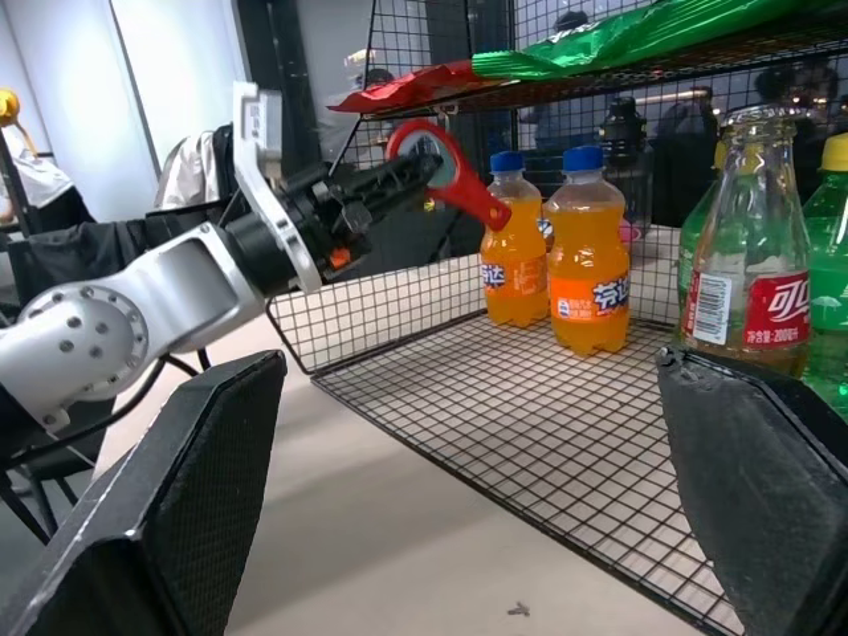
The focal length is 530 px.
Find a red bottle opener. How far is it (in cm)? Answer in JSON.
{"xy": [455, 184], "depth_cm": 35.8}
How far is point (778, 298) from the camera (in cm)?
23.8
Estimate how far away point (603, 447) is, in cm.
30.5
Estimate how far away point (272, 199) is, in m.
0.274
